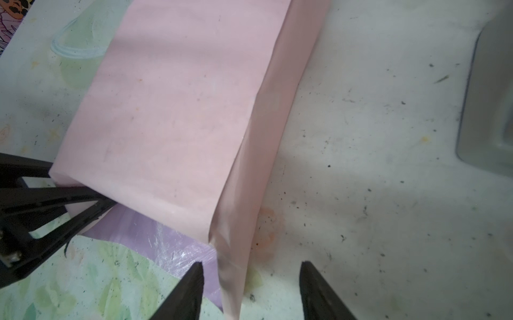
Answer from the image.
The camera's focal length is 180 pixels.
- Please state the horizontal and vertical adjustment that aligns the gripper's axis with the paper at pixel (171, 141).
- left: 4.4 cm, up: 5.5 cm
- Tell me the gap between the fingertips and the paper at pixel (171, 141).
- 7.9 cm
